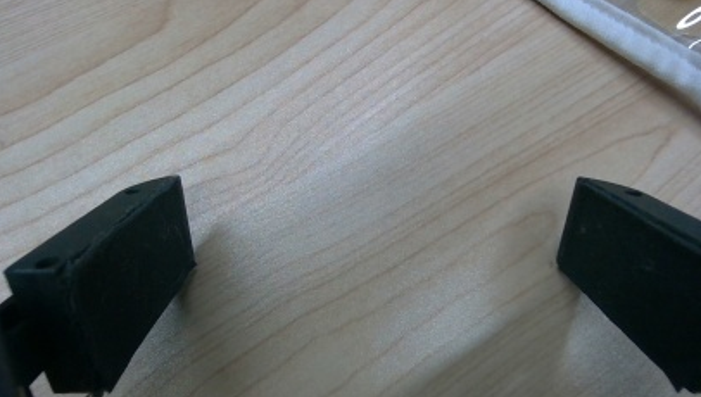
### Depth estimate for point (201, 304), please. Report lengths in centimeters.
9.4 cm

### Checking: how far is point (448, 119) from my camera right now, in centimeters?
11.5 cm

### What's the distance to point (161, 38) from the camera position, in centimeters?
12.5 cm

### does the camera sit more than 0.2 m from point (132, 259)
no

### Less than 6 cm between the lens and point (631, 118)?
no

